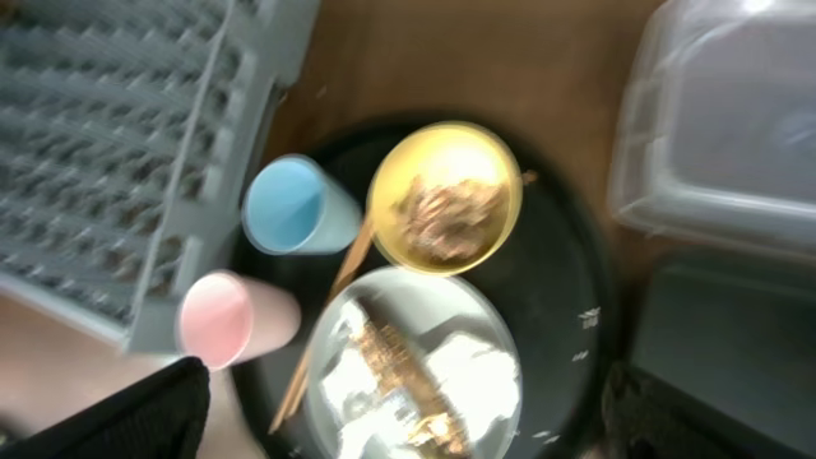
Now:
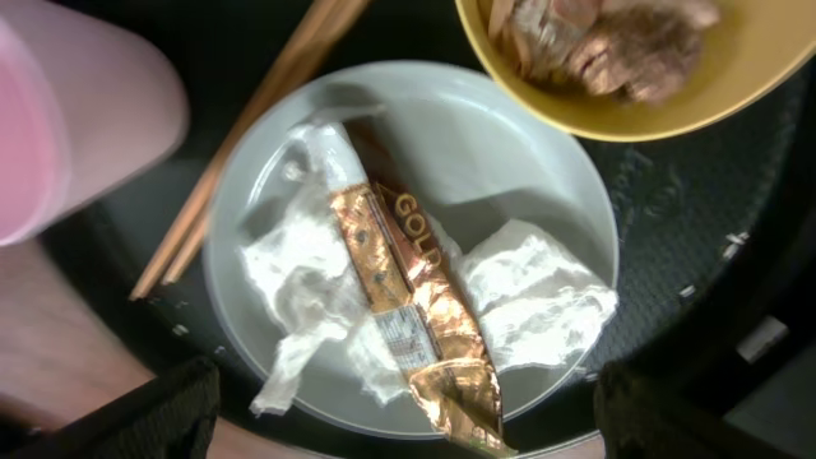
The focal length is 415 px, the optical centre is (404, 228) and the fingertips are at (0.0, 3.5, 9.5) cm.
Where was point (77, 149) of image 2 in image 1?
[253, 329]
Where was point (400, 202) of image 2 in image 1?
[385, 329]
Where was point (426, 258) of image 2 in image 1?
[401, 355]
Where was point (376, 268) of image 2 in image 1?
[377, 364]
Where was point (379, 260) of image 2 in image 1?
[380, 363]
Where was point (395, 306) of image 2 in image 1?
[394, 386]
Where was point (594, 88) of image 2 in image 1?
[445, 256]
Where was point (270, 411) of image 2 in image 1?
out of view
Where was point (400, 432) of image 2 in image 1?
out of view
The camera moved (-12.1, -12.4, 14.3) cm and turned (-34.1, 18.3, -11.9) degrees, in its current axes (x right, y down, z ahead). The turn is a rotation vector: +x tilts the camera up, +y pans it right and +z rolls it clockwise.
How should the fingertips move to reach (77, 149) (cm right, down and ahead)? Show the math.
In image 1: (253, 329)
Lens distortion: small
Corrected for the turn = (253, 329) rotated by (34.1, -18.3, 11.9) degrees = (62, 5)
Shift in y = 5 - 149 = -144 px
Pixels from centre = 5 - 228 = -223 px
Depth = (focal length * move down - pixels from centre * move ahead) / shift = (415 * (-12.4) - (-223) * 14.3) / (-144) = (-5146 - (-3188.9)) / (-144) = -1957.1 / (-144) = 13.6 cm
Right of the camera: about -10.9 cm
Down from the camera: about -2.6 cm
From the fingertips = (right, down, depth) - fingertips = (-10.9, -2.6, 13.6) - (0.0, 3.5, 9.5) = (-10.9, -6.1, 4.1) cm
Would closing now pinch that exact spot? no
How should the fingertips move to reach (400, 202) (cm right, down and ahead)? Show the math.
In image 1: (385, 329)
Lens distortion: small
Corrected for the turn = (385, 329) rotated by (34.1, -18.3, 11.9) degrees = (243, 48)
Shift in x = 243 - 400 = -157 px
Pixels from centre = 243 - 404 = -161 px
Depth = (focal length * move right - pixels from centre * move ahead) / shift = (415 * (-12.1) - (-161) * 14.3) / (-157) = (-5021.5 - (-2302.3)) / (-157) = -2719.2 / (-157) = 17.3 cm
Right of the camera = (x - centre x) * depth / focal length = (400 - 404) * 17.3 / 415 = -0.2 cm
Down from the camera = (y - centre y) * depth / focal length = (202 - 228) * 17.3 / 415 = -1.1 cm
From the fingertips = (right, down, depth) - fingertips = (-0.2, -1.1, 17.3) - (0.0, 3.5, 9.5) = (-0.2, -4.6, 7.8) cm
Would closing now pinch that exact spot? no
